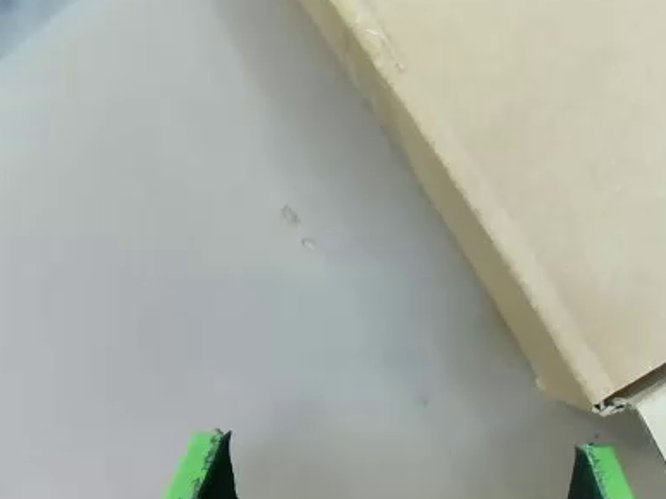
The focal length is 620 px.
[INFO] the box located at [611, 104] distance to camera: 14.9 cm.
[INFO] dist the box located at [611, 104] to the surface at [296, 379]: 15.6 cm.
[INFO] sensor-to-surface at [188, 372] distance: 24.9 cm.
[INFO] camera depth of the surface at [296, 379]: 24.1 cm.
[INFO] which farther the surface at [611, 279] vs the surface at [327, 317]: The surface at [327, 317].
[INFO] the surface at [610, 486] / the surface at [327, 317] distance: 14.8 cm.
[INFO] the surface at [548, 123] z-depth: 15.0 cm.
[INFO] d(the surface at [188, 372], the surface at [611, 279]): 17.5 cm.
